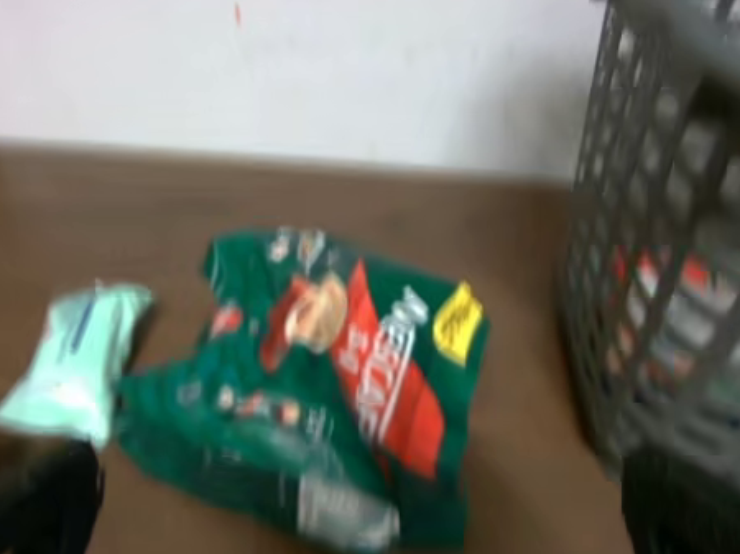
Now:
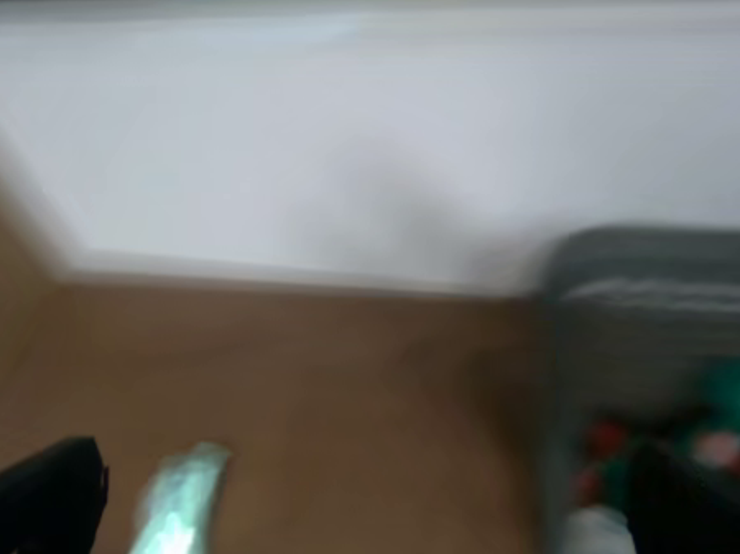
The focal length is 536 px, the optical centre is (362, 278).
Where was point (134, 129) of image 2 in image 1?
out of view
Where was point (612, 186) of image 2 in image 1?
[588, 6]
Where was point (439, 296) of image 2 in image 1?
[395, 176]
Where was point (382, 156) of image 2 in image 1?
out of view
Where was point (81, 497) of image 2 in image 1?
on the gripper
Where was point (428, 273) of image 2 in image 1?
[383, 149]
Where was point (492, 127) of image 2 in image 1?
out of view
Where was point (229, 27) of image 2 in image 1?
out of view
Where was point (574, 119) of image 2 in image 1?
out of view
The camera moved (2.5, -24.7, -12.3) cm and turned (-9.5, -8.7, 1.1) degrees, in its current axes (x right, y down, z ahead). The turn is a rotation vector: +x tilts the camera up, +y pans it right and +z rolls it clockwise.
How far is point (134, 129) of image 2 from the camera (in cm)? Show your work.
Same point in image 1: out of view, so can't triangulate
Depth ≈ 59.9 cm
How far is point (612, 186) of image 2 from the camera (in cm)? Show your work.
Same point in image 1: (588, 6)
Lens distortion: small
Without the rotation = (588, 6) rotated by (9.5, 8.7, -1.1) degrees = (718, -155)
Shift in y = -155 − 186 = -341 px
Pixels from centre = -155 − 278 = -433 px
Depth = (focal length × move down − pixels from centre × move ahead) ÷ shift = (536 × (-24.7) − (-433) × (-12.3)) ÷ (-341) = (-13239.2 − 5325.9) ÷ (-341) = -18565.1 ÷ (-341) = 54.4 cm
